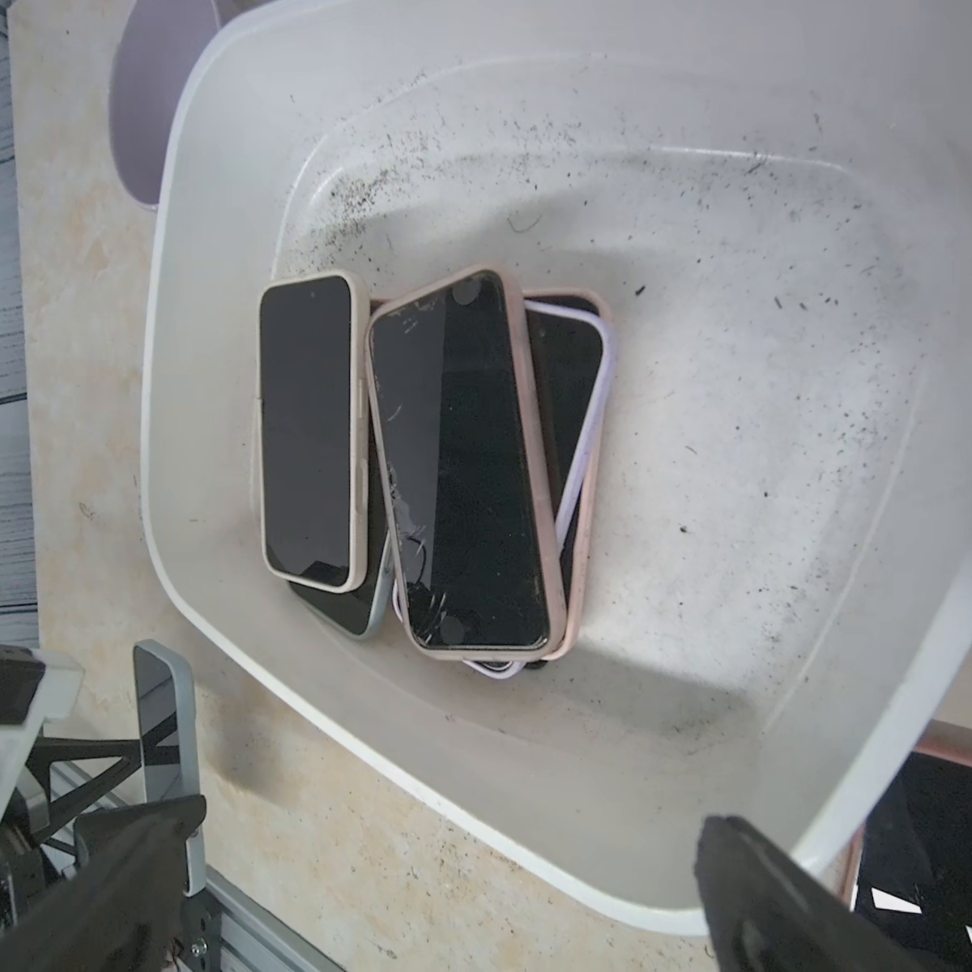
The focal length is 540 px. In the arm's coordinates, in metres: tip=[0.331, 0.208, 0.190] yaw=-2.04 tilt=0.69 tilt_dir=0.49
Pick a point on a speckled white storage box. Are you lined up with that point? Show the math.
Speckled white storage box: pixel (837, 193)
Where the gripper would land if lowered straight down: (665, 605)
Offset right in the picture ~ 0.052 m
Offset up in the picture ~ 0.147 m
Picture right, in the arm's axes = (cos(yaw), sin(yaw)) = (cos(-2.04), sin(-2.04)) = (-0.452, -0.892)
Picture up, in the arm's axes = (-sin(yaw), cos(yaw)) = (0.892, -0.452)
Move = offset right * picture right + offset up * picture up = 0.052 * (-0.452, -0.892) + 0.147 * (0.892, -0.452) = (0.108, -0.113) m
Goal = tip + move = (0.331, 0.208) + (0.108, -0.113) = (0.439, 0.095) m
Length of the move = sqrt(0.108**2 + (-0.113)**2) = 0.156 m
Lined up (within 0.02 m)? 0.156 >= 0.02, so no
